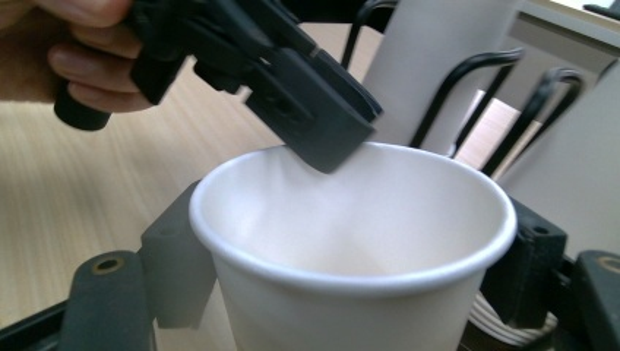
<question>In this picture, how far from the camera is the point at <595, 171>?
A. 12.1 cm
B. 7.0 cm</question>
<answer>A. 12.1 cm</answer>
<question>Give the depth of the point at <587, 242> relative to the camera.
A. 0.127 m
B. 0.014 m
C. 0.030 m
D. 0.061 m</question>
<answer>A. 0.127 m</answer>
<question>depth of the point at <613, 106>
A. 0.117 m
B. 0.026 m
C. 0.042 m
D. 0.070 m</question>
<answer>A. 0.117 m</answer>
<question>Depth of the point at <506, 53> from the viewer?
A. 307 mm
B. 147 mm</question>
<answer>B. 147 mm</answer>
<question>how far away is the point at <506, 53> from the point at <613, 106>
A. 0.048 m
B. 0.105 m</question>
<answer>A. 0.048 m</answer>
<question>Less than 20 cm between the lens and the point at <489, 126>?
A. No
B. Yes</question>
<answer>A. No</answer>
